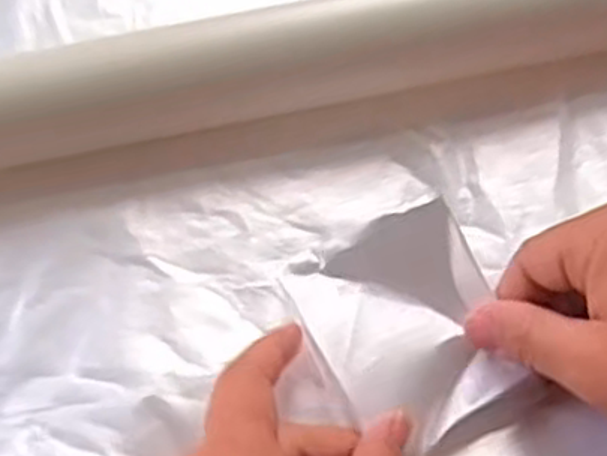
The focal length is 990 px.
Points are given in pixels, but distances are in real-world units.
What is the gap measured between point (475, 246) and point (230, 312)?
0.091m

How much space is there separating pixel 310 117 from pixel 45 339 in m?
0.125

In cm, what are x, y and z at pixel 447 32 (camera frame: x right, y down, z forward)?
(5.4, -7.3, 37.0)

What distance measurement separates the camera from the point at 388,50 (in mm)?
375

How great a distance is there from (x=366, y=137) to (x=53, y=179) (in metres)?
0.117

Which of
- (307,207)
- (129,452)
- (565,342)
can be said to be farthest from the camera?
(307,207)

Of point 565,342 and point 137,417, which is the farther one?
point 137,417

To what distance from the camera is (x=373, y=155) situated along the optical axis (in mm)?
368

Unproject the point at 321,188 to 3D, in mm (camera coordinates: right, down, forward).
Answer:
(7, -15, 364)

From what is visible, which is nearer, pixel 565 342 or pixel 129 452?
pixel 565 342

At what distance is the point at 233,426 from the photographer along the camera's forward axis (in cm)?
27.7

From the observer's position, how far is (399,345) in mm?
327

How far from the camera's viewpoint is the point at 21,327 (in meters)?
0.351

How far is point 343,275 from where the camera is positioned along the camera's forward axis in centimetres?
33.4

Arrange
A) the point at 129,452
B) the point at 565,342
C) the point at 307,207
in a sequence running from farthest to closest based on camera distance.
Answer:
the point at 307,207 > the point at 129,452 > the point at 565,342

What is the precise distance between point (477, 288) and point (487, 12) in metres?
0.107

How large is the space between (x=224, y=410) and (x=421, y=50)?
0.162m

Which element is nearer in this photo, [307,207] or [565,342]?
[565,342]

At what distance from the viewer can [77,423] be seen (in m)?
0.333

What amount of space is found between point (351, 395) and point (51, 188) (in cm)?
13.7

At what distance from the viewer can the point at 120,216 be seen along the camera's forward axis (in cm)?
36.4

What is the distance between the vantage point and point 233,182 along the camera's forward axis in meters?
0.368

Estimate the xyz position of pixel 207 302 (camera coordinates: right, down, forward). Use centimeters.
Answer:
(-3.3, 2.6, 34.8)
